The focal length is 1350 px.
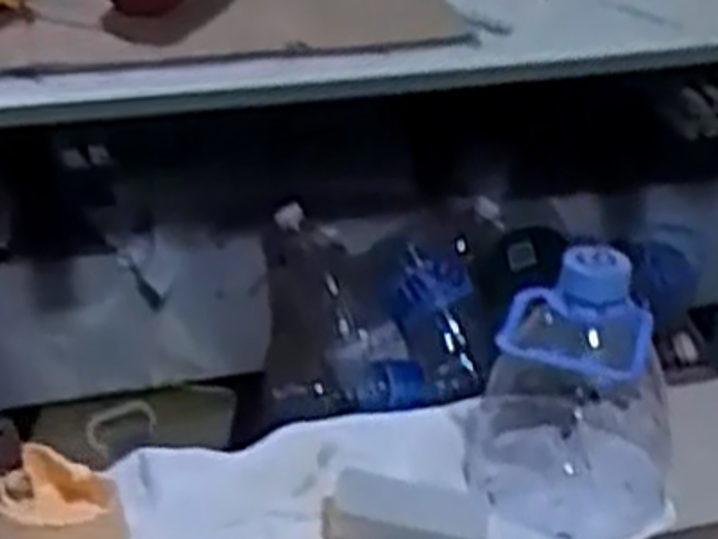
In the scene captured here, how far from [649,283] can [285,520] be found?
81.7 cm

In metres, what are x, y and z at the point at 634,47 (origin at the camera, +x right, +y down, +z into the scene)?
(0.249, -0.201, 1.252)

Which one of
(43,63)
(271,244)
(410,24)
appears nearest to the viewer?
(43,63)

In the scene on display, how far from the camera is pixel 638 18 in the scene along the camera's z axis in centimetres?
126.9

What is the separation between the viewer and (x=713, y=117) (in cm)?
136.8

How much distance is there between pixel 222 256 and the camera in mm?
1680

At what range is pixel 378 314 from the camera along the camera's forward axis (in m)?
1.594

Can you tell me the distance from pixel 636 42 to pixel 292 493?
723 mm

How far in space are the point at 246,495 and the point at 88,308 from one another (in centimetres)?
109.6

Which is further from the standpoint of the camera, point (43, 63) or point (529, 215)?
point (529, 215)

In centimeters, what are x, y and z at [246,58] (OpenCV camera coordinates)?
(-10.3, -19.1, 123.1)

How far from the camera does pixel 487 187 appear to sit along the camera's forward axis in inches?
64.91

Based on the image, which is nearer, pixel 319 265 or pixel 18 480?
pixel 18 480

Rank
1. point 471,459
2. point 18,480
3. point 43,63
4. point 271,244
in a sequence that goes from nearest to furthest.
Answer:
1. point 18,480
2. point 471,459
3. point 43,63
4. point 271,244

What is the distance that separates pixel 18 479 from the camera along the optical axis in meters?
0.580

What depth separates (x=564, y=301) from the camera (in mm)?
643

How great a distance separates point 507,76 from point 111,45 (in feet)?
1.279

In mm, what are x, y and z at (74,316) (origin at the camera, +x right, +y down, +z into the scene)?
(-370, 60, 1733)

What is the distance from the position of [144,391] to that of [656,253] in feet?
2.518

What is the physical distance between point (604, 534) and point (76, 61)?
806mm

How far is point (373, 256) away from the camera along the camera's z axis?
164.5cm

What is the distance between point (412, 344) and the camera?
158.3 cm

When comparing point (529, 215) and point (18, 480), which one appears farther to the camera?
point (529, 215)
